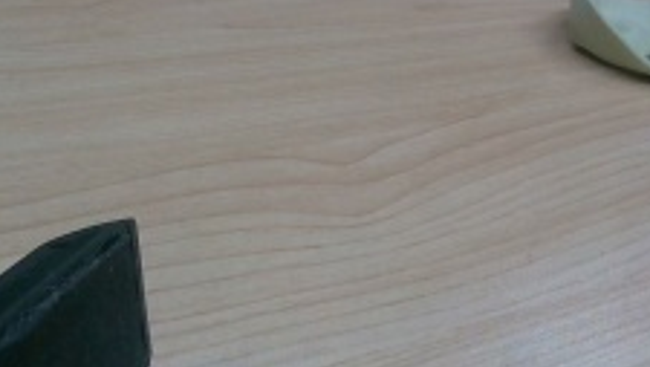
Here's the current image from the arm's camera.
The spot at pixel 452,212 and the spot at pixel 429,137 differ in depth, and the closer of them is the spot at pixel 452,212.
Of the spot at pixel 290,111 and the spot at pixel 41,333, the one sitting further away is the spot at pixel 290,111.
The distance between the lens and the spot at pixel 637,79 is 25 cm.
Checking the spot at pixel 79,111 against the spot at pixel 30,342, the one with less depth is the spot at pixel 30,342.
